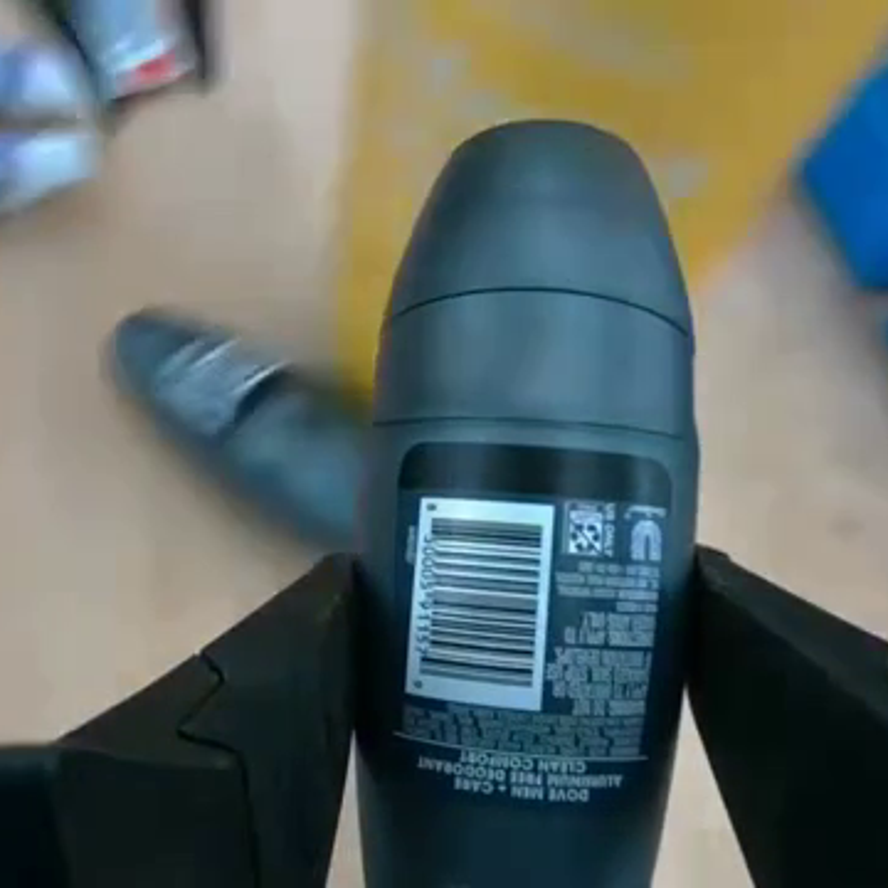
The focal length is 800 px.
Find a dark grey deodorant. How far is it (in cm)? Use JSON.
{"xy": [524, 469], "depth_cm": 8.5}
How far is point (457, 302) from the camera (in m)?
0.092
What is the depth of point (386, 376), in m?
0.099
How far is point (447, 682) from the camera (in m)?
0.084
